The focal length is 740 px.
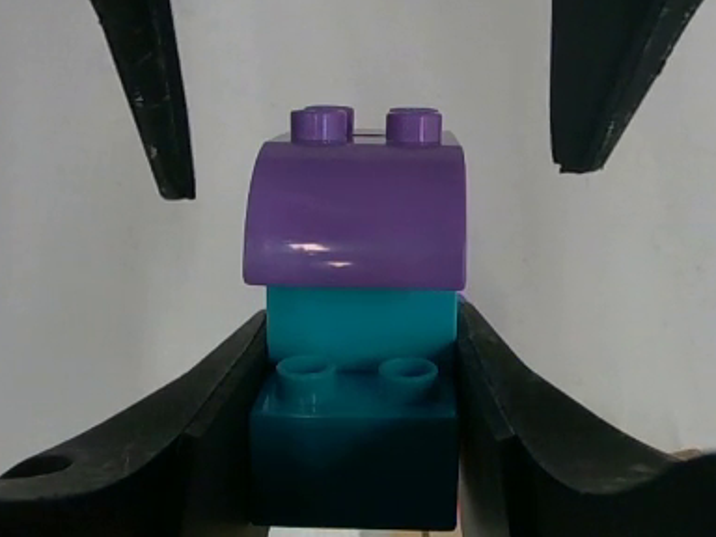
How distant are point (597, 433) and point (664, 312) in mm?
426

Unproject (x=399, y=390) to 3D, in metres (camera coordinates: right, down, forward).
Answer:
(0.007, 0.019, 0.115)

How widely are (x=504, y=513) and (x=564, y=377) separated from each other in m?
0.39

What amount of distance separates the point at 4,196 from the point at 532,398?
36.6 cm

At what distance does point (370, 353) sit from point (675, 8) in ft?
0.25

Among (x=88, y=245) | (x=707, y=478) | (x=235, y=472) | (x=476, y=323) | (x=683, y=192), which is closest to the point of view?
(x=707, y=478)

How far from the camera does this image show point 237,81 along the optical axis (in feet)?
1.46

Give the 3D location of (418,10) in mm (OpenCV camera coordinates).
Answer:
(42, -177, 494)

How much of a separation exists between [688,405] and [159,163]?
425 millimetres

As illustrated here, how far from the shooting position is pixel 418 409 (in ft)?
0.37

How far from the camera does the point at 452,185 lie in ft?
0.36

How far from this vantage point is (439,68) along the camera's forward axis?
484mm

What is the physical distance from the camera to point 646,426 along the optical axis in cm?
44.6

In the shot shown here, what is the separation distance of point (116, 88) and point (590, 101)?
348 millimetres

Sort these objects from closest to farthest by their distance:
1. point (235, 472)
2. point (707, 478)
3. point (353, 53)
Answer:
point (707, 478) < point (235, 472) < point (353, 53)

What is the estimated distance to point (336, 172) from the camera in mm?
111

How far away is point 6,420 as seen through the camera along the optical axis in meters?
0.36

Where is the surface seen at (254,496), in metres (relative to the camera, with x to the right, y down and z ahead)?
(-0.015, 0.034, 0.114)

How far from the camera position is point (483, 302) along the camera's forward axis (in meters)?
0.44

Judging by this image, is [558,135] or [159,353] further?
[159,353]

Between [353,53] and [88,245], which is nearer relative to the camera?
[88,245]

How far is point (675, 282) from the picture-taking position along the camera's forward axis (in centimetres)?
48.2

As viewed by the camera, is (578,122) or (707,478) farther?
(578,122)
